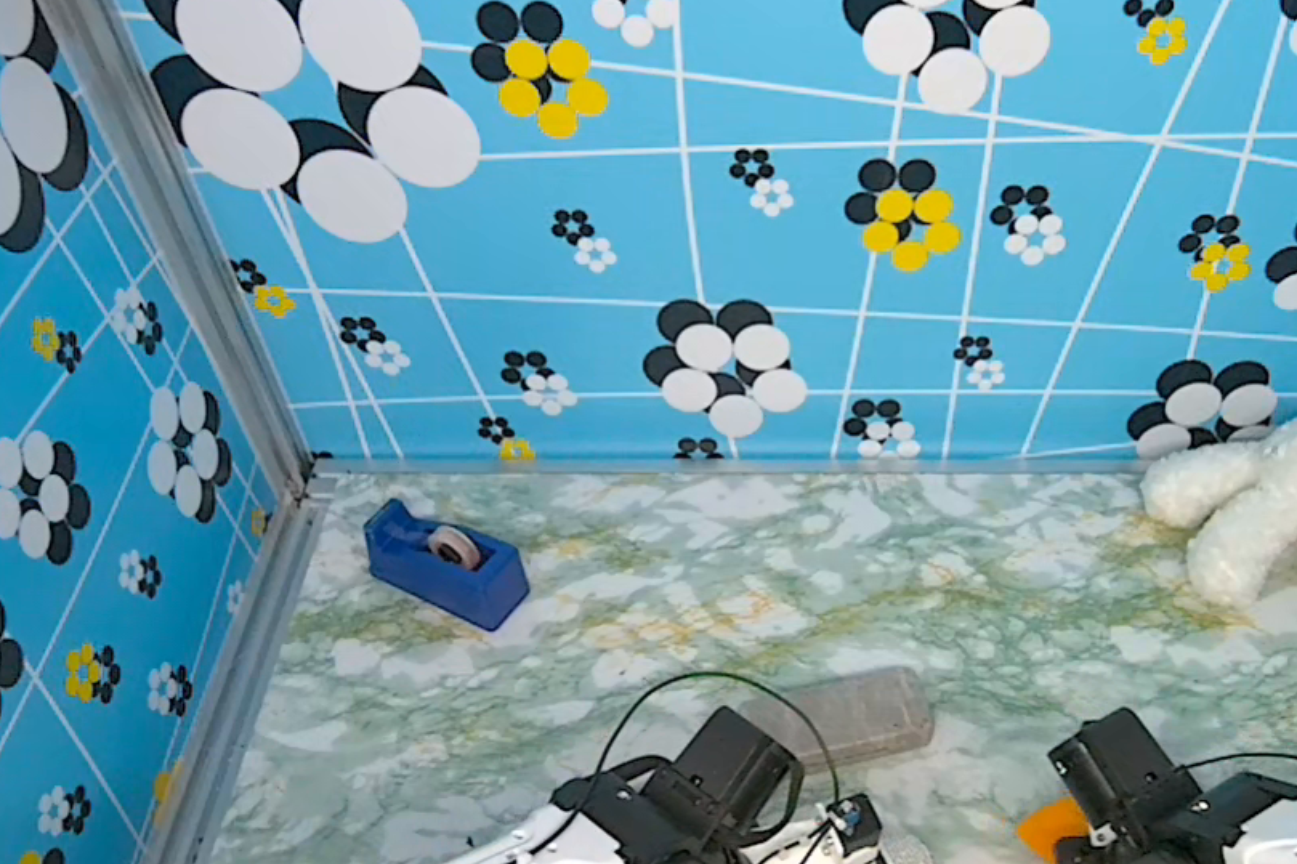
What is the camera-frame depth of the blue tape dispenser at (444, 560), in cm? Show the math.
Edge pixels: (364, 520), (523, 600)
Physical span ≈ 16.4 cm
Apparent span = √((523 - 364)² + (600 - 520)²) = 178 px
Focal length ≈ 1180 px
Distance = focal length × physical span / apparent span = 1180 × 16.4 / 178 = 108.7 cm
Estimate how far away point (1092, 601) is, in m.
1.124
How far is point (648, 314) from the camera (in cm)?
113.8
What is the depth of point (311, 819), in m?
0.980
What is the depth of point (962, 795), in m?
0.992
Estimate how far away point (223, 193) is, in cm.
102.4
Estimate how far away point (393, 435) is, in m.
1.247
